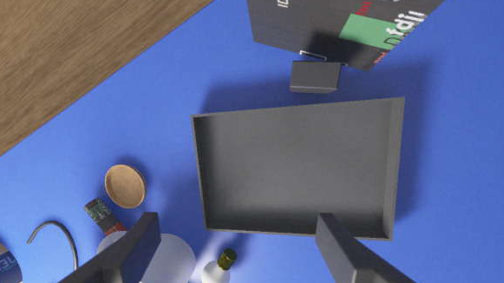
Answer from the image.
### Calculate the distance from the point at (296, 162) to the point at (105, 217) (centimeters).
Approximately 23.9 cm.

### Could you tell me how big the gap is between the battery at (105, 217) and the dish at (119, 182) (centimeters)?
Approximately 1.7 cm.

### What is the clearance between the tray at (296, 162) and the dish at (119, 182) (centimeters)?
Approximately 7.5 cm.

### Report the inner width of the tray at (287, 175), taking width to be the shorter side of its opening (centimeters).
Approximately 11.8 cm.

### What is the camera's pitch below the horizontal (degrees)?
Approximately 77°.

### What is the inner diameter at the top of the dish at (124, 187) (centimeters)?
Approximately 5.2 cm.

